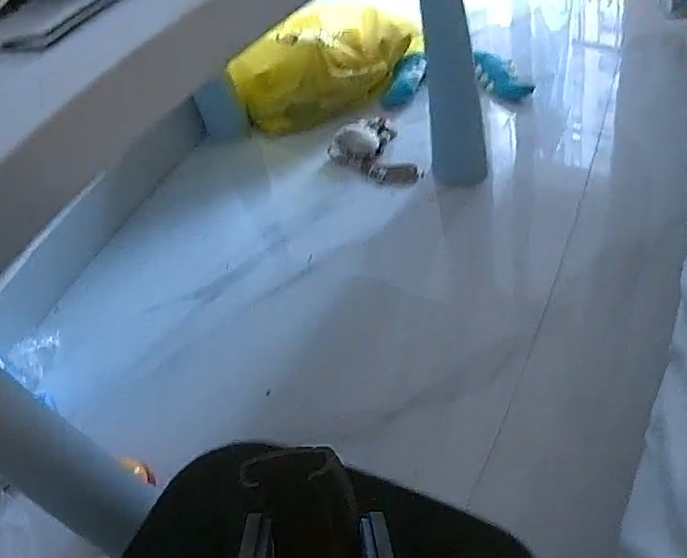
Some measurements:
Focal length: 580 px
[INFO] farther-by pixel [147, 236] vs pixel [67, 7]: 537 mm
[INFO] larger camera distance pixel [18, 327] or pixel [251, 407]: Pixel [18, 327]
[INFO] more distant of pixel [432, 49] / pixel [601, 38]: Pixel [601, 38]
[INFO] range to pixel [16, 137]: 238 mm
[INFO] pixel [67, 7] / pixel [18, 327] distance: 590 mm
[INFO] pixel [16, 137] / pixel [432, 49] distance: 597 mm
